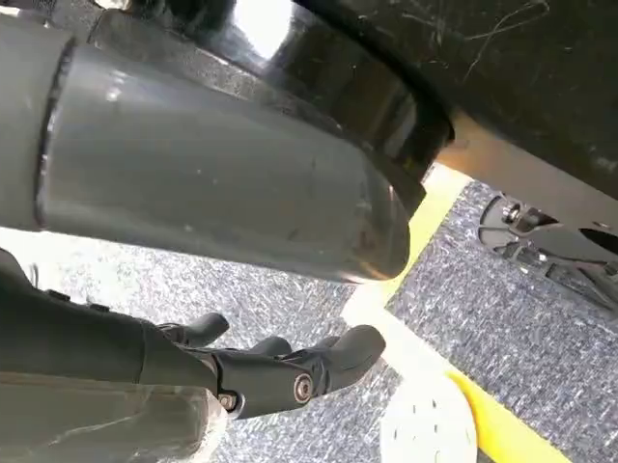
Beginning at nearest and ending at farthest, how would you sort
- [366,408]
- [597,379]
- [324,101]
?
[324,101] → [597,379] → [366,408]

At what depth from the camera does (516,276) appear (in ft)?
1.768

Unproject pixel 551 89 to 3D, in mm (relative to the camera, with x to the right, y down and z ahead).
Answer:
(53, -32, 97)

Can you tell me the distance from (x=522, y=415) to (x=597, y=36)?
50.7 centimetres

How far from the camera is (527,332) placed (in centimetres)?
51.5

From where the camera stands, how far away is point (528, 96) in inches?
3.80

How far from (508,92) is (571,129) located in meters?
0.020

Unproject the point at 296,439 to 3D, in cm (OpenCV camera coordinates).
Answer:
(-2.0, 32.6, 65.0)

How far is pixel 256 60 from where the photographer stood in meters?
0.086

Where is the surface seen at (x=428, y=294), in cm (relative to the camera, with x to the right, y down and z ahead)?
(16.5, 8.9, 59.9)

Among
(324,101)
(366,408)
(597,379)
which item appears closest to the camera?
(324,101)

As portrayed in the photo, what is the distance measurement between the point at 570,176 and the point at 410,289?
52.2 centimetres

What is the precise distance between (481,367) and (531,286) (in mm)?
116

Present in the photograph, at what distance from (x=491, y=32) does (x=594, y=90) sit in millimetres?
30

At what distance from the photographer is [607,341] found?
0.469 meters

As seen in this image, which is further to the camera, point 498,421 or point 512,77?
point 498,421

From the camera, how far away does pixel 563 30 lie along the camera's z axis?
3.66 inches

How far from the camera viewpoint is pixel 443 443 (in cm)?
49.1

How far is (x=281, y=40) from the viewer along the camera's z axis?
3.39 inches

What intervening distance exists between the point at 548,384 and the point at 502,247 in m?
0.165

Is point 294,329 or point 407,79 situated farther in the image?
point 294,329

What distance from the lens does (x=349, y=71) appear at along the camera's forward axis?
0.296 ft

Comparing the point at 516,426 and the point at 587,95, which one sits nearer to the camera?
the point at 587,95
